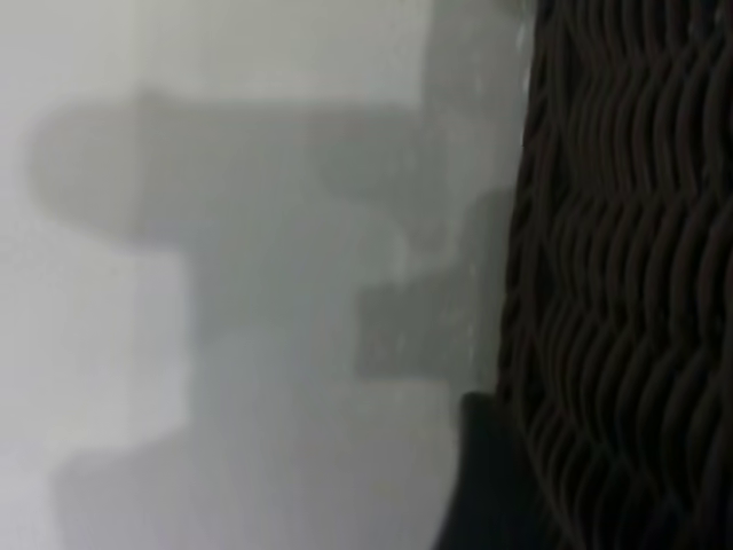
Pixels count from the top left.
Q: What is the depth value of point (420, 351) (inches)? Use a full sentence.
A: Seen from the camera, point (420, 351) lies at a depth of 7.3 in.
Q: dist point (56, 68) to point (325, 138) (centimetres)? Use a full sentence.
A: Measured in 3D, the distance from point (56, 68) to point (325, 138) is 6.2 cm.
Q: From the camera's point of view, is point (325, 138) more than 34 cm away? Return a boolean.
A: false
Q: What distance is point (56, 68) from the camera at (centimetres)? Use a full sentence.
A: Relative to the camera, point (56, 68) sits at a depth of 16.0 cm.
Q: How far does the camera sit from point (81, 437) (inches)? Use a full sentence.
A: In camera coordinates, point (81, 437) has a depth of 6.5 in.
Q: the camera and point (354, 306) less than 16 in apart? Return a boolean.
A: true
